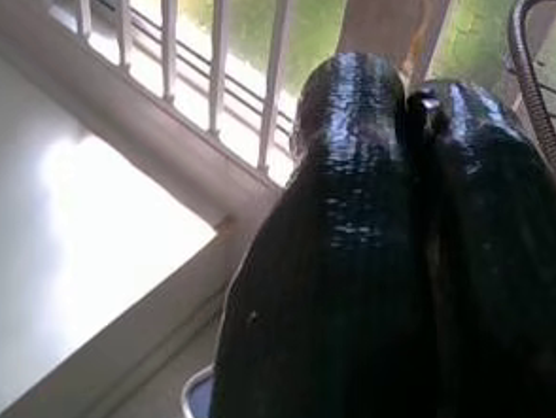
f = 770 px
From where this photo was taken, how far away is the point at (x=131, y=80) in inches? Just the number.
47.0
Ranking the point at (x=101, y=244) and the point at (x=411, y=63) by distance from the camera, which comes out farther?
point at (x=101, y=244)
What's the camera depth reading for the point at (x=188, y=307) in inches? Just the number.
49.8
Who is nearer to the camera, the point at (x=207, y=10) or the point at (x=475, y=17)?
point at (x=475, y=17)
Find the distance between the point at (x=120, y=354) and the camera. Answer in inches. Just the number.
47.0
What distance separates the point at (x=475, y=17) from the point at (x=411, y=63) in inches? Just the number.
3.6
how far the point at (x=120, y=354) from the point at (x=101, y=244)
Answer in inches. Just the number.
6.5
